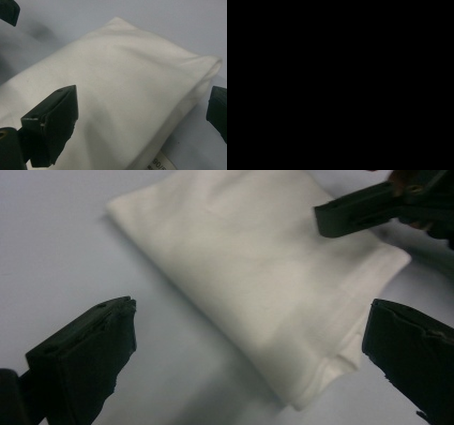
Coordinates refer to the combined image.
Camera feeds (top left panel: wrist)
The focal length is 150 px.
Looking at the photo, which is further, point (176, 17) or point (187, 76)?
point (176, 17)

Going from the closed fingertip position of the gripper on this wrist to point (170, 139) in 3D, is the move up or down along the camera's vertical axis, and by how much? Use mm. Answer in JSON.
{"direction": "down", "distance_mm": 38}

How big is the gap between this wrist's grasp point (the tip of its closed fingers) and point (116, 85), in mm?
18

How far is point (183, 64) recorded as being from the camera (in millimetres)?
121

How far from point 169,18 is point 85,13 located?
0.395ft

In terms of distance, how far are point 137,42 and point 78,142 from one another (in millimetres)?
99

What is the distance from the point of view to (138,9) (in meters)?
0.221

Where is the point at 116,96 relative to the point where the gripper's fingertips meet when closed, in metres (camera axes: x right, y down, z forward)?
(-0.016, 0.001, 0.000)

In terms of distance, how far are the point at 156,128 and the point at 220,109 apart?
0.036m

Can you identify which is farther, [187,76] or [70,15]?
[70,15]

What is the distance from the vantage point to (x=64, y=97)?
0.249 ft

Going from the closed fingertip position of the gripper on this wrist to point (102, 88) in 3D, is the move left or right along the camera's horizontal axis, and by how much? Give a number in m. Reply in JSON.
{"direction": "left", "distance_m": 0.027}

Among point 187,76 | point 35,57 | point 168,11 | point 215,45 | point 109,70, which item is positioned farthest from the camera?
point 168,11

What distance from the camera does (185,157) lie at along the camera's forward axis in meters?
0.112

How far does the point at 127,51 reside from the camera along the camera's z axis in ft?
0.453

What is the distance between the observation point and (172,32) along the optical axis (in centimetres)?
18.7

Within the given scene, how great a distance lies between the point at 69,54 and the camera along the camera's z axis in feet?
0.480

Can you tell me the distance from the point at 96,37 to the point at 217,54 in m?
0.132

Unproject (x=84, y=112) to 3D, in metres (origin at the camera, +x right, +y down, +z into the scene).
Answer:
(-0.020, 0.020, 0.111)

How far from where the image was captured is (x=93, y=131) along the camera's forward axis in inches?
3.94

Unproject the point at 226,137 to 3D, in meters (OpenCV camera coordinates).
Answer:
(0.057, 0.027, 0.073)

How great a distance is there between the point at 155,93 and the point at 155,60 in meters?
0.037

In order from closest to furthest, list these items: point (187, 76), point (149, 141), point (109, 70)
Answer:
point (149, 141) → point (187, 76) → point (109, 70)

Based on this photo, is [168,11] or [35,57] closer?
[35,57]

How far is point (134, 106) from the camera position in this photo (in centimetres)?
10.1

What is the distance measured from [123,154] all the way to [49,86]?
0.082 meters

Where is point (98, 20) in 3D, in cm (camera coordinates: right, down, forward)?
(-2.0, -8.9, 21.5)
